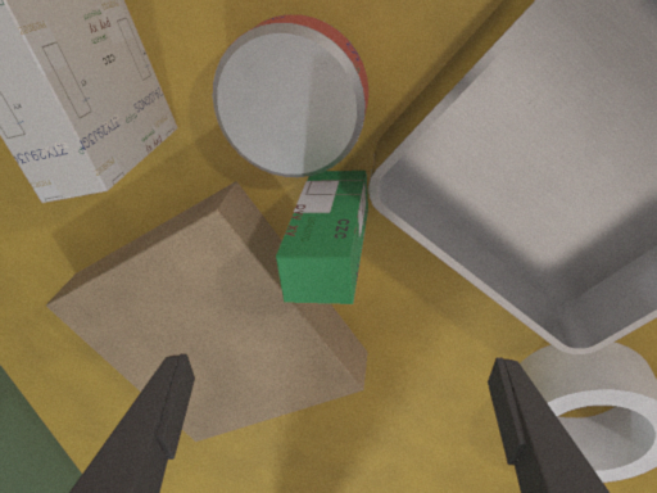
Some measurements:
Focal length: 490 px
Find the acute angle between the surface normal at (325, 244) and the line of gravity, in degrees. 90
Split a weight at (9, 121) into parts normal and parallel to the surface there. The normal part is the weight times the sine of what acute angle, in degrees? 90
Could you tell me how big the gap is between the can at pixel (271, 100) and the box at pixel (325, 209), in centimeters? 1
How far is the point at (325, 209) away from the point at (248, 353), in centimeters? 15
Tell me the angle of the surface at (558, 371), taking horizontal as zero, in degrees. 90
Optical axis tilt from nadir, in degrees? 35
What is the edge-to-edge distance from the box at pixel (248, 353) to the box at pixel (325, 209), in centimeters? 4
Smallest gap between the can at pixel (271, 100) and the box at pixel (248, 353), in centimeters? 3
